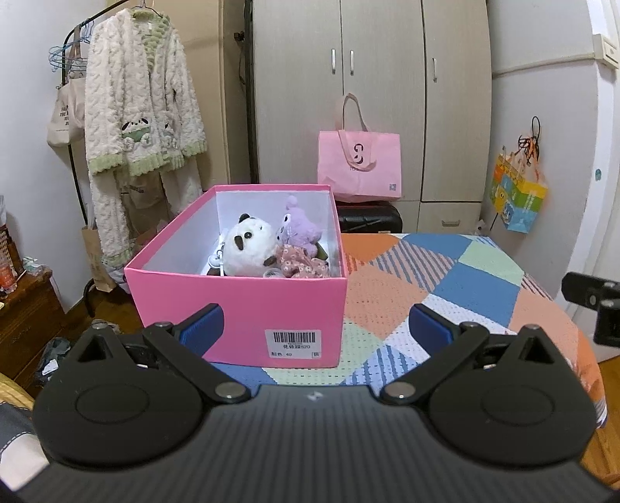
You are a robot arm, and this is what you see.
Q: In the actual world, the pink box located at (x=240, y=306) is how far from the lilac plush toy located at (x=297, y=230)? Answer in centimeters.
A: about 18.1 centimeters
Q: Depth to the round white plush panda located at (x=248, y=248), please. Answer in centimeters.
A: about 33.9 centimeters
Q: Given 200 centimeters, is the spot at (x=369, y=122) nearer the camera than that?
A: yes
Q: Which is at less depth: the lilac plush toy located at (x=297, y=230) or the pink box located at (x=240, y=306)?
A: the pink box
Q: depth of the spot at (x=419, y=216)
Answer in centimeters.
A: about 127.0 centimeters
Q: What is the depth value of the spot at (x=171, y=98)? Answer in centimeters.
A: about 96.7 centimeters
